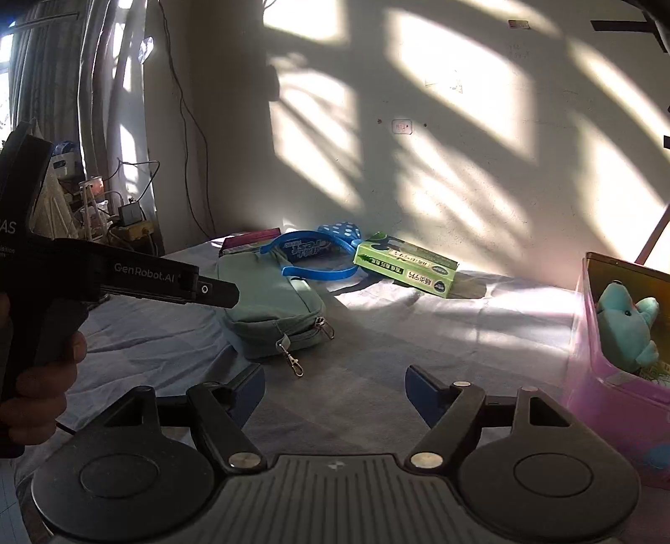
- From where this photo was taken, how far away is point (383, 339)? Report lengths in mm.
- 276 millimeters
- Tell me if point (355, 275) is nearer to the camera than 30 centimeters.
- No
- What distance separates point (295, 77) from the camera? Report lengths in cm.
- 46.6 centimeters
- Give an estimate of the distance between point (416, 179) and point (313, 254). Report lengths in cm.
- 20.3 centimeters
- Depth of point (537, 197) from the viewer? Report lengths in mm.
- 346 millimeters
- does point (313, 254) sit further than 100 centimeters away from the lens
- No
